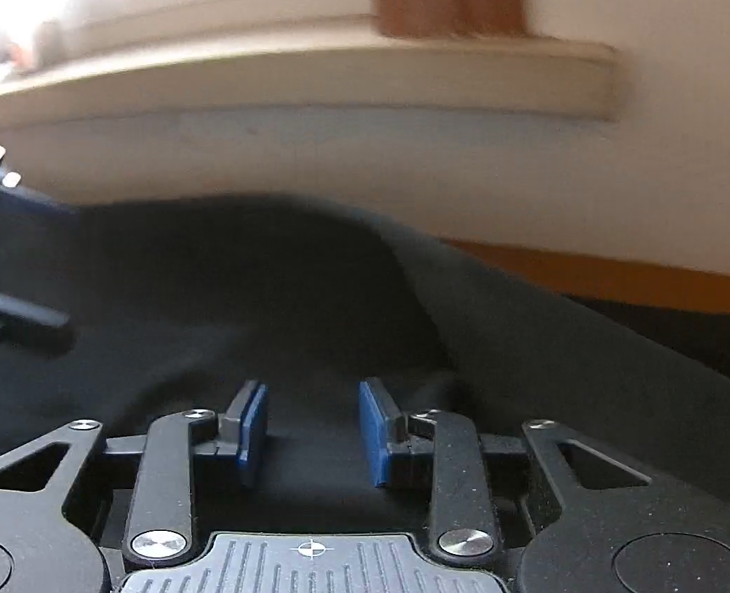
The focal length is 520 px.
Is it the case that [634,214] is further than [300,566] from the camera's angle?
Yes

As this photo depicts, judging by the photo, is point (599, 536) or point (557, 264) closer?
point (599, 536)

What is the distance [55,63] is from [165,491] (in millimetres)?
419

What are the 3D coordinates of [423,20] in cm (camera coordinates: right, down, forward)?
(2.8, -12.1, 20.6)

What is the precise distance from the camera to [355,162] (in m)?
0.274

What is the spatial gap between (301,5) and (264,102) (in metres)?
0.142

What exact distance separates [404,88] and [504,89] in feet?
0.136

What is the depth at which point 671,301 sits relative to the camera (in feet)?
0.773

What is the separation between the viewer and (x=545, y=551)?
0.184ft

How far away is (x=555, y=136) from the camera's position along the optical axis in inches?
9.08

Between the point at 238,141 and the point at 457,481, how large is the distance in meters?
0.260

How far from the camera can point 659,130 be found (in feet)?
0.691

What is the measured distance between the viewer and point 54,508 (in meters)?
0.058

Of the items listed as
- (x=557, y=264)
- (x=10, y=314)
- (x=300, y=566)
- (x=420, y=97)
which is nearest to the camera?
(x=300, y=566)

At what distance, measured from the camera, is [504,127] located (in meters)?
0.237

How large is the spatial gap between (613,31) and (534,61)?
53 millimetres

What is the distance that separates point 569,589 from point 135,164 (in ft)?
1.148

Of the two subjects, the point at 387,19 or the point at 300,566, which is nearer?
the point at 300,566

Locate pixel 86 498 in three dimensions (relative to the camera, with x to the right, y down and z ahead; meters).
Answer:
(-0.042, 0.032, 0.068)

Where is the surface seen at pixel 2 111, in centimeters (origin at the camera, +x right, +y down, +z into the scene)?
(-24.9, -12.7, 27.9)

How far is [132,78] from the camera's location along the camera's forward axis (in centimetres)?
23.9

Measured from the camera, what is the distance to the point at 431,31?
0.207 m

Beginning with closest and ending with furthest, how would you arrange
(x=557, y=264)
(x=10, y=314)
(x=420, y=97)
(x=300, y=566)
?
(x=300, y=566)
(x=10, y=314)
(x=420, y=97)
(x=557, y=264)
